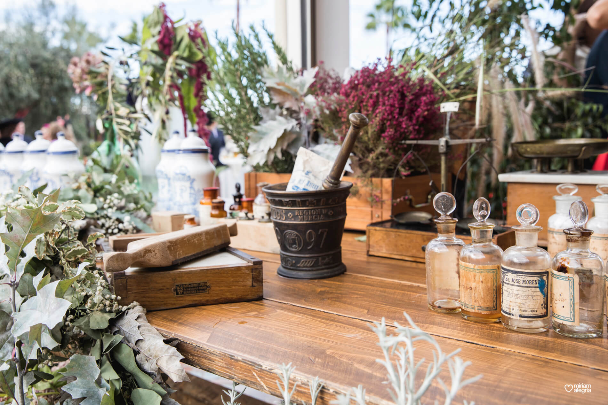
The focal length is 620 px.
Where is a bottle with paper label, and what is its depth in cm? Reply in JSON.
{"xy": [577, 282], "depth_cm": 77.6}
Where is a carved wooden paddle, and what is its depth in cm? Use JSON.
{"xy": [170, 247], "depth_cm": 94.3}
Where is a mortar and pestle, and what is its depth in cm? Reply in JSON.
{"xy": [314, 218], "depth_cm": 103.7}
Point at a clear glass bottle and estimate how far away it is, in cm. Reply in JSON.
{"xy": [526, 277], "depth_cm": 78.4}
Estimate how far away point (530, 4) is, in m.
1.885
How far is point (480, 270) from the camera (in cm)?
82.9
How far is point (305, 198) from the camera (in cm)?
102.4
